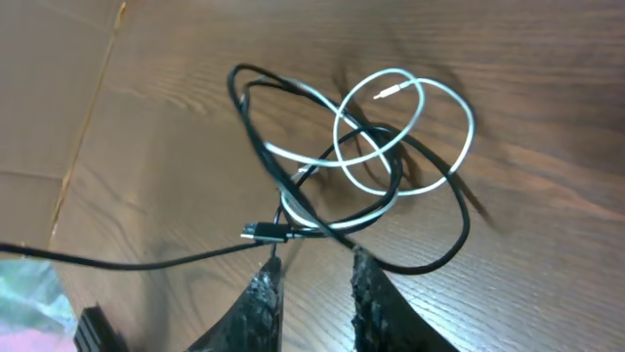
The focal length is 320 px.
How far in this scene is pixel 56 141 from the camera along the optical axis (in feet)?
2.472

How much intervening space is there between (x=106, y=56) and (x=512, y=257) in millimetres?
919

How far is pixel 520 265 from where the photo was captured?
20.2 centimetres

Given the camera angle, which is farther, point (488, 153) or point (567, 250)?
point (488, 153)

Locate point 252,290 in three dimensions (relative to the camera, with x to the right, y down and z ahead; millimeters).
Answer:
(-14, 28, 77)

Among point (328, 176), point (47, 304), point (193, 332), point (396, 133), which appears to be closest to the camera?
point (396, 133)

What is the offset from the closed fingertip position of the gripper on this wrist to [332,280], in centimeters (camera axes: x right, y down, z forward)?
(2.1, 5.9, 18.8)

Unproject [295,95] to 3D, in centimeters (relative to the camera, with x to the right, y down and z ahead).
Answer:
(-1.6, -8.8, 35.4)

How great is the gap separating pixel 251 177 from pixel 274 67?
0.136 m

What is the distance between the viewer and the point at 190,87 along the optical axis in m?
0.498

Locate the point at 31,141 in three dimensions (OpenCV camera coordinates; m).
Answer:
(-0.641, -0.077, 0.724)

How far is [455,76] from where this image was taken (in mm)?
250

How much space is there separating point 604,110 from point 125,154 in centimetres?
67.6

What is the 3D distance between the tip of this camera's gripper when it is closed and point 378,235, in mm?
180

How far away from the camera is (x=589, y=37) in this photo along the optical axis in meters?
0.202

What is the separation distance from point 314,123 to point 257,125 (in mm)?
89

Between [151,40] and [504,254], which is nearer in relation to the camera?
[504,254]

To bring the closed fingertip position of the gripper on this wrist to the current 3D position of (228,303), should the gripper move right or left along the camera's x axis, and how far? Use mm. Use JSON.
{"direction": "left", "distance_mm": 93}

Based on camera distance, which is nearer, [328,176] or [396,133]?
[396,133]

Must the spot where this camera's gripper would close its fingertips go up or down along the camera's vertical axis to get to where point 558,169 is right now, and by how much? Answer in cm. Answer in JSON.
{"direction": "up", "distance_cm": 3.8}

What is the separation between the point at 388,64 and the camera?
0.289 m

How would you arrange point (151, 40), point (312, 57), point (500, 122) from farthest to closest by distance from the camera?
point (151, 40) > point (312, 57) > point (500, 122)

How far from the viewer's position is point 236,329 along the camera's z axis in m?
0.060

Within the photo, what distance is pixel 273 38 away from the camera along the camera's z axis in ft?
1.301

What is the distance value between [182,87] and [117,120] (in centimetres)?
24.3

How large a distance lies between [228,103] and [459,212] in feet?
1.055

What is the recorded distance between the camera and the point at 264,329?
63 mm
